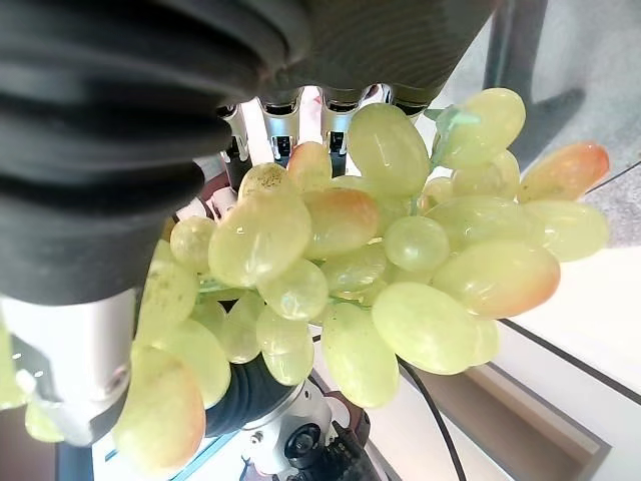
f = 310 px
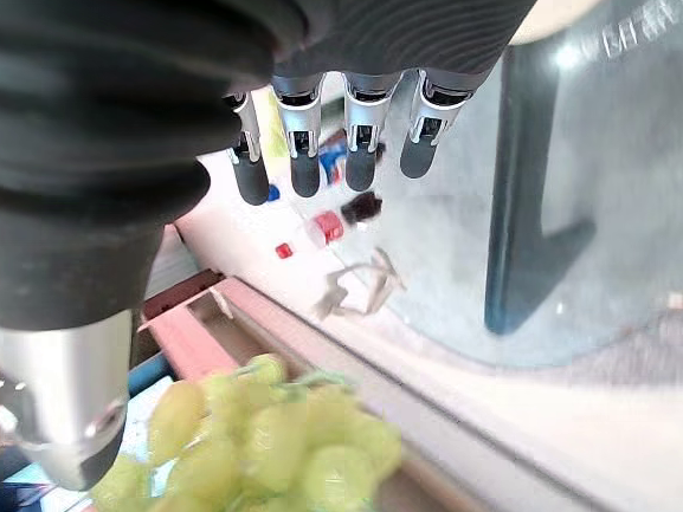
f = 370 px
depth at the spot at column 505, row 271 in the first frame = 3.3 inches
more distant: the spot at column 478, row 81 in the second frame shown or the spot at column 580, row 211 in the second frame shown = The spot at column 580, row 211 in the second frame shown
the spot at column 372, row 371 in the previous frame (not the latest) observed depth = 4.1 inches
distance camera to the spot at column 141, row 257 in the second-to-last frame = 2.4 inches
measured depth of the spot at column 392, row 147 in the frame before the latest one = 3.5 inches
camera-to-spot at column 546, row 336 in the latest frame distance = 23.0 inches
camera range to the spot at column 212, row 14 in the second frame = 1.9 inches
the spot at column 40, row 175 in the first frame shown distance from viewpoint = 1.7 inches
